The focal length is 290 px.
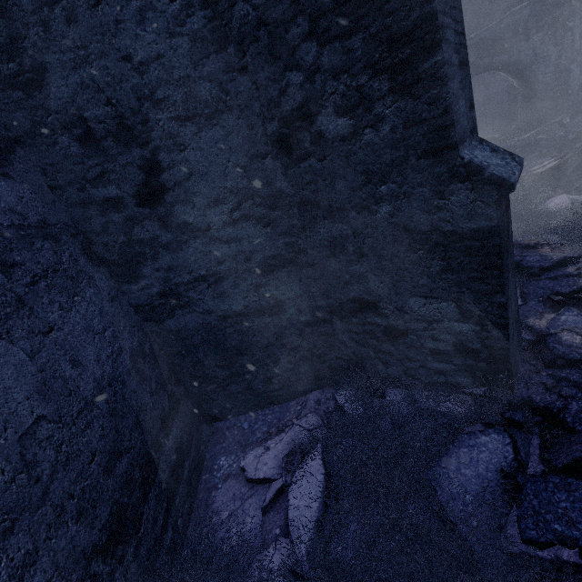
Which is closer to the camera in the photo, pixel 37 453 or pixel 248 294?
pixel 37 453

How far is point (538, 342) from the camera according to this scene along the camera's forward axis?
2801 millimetres

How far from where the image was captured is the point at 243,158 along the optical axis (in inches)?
102

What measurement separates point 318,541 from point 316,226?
8.14ft

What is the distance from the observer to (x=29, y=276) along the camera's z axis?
2176 millimetres

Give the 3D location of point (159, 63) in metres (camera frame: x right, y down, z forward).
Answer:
(-1.04, -1.80, 2.30)

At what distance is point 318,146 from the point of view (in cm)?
226

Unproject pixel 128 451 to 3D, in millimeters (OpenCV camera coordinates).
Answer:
(-1380, 1365, 2475)

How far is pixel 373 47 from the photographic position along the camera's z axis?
5.75 ft

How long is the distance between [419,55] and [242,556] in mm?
3649

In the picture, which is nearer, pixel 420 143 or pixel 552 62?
pixel 420 143

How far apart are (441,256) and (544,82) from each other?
13.7 meters

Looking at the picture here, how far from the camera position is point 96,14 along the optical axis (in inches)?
85.4

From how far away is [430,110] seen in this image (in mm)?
1758

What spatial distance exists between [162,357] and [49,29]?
3.00 meters

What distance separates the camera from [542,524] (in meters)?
1.66

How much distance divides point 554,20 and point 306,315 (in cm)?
1434

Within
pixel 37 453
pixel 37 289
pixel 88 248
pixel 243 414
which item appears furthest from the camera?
pixel 243 414

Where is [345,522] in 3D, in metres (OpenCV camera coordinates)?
(0.40, 1.71, 2.16)

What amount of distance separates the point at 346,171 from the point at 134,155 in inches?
73.5

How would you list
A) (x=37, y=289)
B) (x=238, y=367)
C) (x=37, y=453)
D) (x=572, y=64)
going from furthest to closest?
1. (x=572, y=64)
2. (x=238, y=367)
3. (x=37, y=289)
4. (x=37, y=453)

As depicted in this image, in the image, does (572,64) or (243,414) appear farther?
(572,64)

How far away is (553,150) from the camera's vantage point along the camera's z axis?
7590 millimetres
